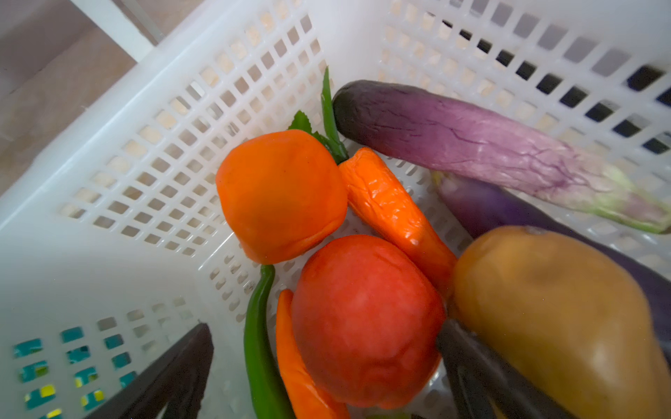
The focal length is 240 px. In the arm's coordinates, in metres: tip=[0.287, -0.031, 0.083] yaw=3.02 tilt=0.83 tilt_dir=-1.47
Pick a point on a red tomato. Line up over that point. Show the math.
Red tomato: pixel (366, 318)
Going straight down, the gripper lands at: (324, 332)
Gap right in the picture ≈ 0.018 m
Gap up in the picture ≈ 0.005 m
Picture right, in the arm's axes = (cos(yaw), sin(yaw)) = (cos(3.02), sin(3.02)) = (-0.993, 0.121)
Picture up, in the arm's axes = (-sin(yaw), cos(yaw)) = (-0.121, -0.993)
Move = gap right × picture right + gap up × picture up = 0.018 × (-0.993, 0.121) + 0.005 × (-0.121, -0.993) = (-0.018, -0.003) m
Goal = tip + move = (0.287, -0.031) + (-0.018, -0.003) = (0.269, -0.034) m
Length of the move = √((-0.018)² + (-0.003)²) = 0.018 m
Lined up before the move (within 0.02 m)? 0.018 < 0.02, so yes
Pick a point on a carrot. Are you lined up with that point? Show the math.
Carrot: pixel (396, 214)
Going straight down, the gripper lands at: (324, 332)
Gap right in the picture ≈ 0.035 m
Gap up in the picture ≈ 0.054 m
Picture right, in the arm's axes = (cos(yaw), sin(yaw)) = (cos(3.02), sin(3.02)) = (-0.993, 0.121)
Picture up, in the arm's axes = (-sin(yaw), cos(yaw)) = (-0.121, -0.993)
Move = gap right × picture right + gap up × picture up = 0.035 × (-0.993, 0.121) + 0.054 × (-0.121, -0.993) = (-0.041, -0.049) m
Goal = tip + move = (0.287, -0.031) + (-0.041, -0.049) = (0.246, -0.080) m
Length of the move = √((-0.041)² + (-0.049)²) = 0.064 m
Lined up (within 0.02 m)? 0.064 ≥ 0.02, so no
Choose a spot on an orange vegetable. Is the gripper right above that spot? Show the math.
Orange vegetable: pixel (280, 196)
Going straight down, the gripper lands at: (324, 332)
Gap right in the picture ≈ -0.021 m
Gap up in the picture ≈ 0.055 m
Picture right, in the arm's axes = (cos(yaw), sin(yaw)) = (cos(3.02), sin(3.02)) = (-0.993, 0.121)
Picture up, in the arm's axes = (-sin(yaw), cos(yaw)) = (-0.121, -0.993)
Move = gap right × picture right + gap up × picture up = -0.021 × (-0.993, 0.121) + 0.055 × (-0.121, -0.993) = (0.014, -0.057) m
Goal = tip + move = (0.287, -0.031) + (0.014, -0.057) = (0.301, -0.088) m
Length of the move = √(0.014² + (-0.057)²) = 0.059 m
Lined up (within 0.02 m)? 0.059 ≥ 0.02, so no
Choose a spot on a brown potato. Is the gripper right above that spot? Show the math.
Brown potato: pixel (551, 318)
Going straight down, the gripper lands at: (324, 332)
Gap right in the picture ≈ 0.075 m
Gap up in the picture ≈ 0.007 m
Picture right, in the arm's axes = (cos(yaw), sin(yaw)) = (cos(3.02), sin(3.02)) = (-0.993, 0.121)
Picture up, in the arm's axes = (-sin(yaw), cos(yaw)) = (-0.121, -0.993)
Move = gap right × picture right + gap up × picture up = 0.075 × (-0.993, 0.121) + 0.007 × (-0.121, -0.993) = (-0.075, 0.002) m
Goal = tip + move = (0.287, -0.031) + (-0.075, 0.002) = (0.212, -0.029) m
Length of the move = √((-0.075)² + 0.002²) = 0.075 m
Lined up (within 0.02 m)? 0.075 ≥ 0.02, so no
